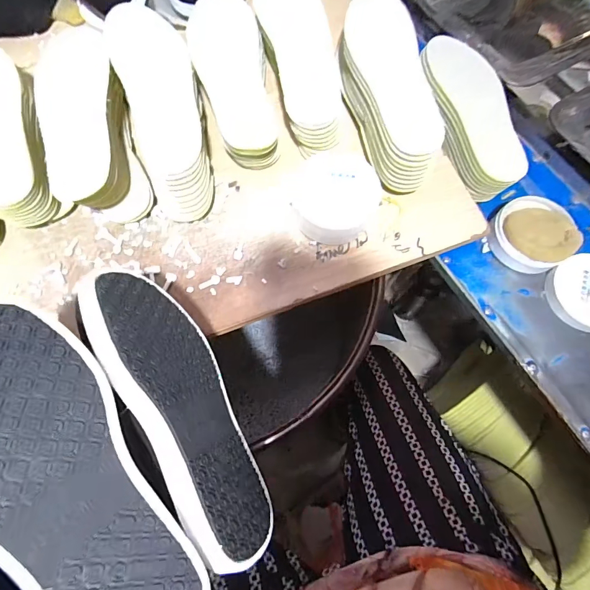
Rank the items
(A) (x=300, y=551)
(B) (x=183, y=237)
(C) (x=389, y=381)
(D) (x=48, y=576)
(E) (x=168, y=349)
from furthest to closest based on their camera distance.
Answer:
(A) (x=300, y=551)
(C) (x=389, y=381)
(B) (x=183, y=237)
(E) (x=168, y=349)
(D) (x=48, y=576)

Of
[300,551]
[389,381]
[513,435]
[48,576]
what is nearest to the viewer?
[48,576]

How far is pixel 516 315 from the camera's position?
476 mm

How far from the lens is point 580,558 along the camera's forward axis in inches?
23.66

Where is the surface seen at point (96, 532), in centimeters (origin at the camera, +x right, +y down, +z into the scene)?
(-12.0, 14.3, 21.8)

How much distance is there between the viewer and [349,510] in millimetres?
452

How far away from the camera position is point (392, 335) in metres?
1.067

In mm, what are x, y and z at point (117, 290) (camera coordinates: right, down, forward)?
(-146, -3, 297)

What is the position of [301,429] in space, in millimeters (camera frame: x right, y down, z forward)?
(16, 340, 911)

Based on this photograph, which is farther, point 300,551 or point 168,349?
point 300,551

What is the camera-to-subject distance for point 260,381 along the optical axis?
84.2 cm

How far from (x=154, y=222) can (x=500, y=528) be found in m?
0.540

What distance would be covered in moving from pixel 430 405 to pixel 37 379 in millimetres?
459

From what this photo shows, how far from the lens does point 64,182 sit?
0.377 metres

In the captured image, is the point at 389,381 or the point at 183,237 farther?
the point at 389,381

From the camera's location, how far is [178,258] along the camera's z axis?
44.3 cm

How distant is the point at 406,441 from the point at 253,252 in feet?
1.004

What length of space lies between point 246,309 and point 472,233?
1.005 ft

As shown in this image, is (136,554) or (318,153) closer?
(136,554)

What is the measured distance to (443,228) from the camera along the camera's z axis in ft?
1.523

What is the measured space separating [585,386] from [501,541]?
21.5 cm

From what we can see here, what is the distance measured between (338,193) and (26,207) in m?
0.364

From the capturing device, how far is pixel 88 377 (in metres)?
0.243
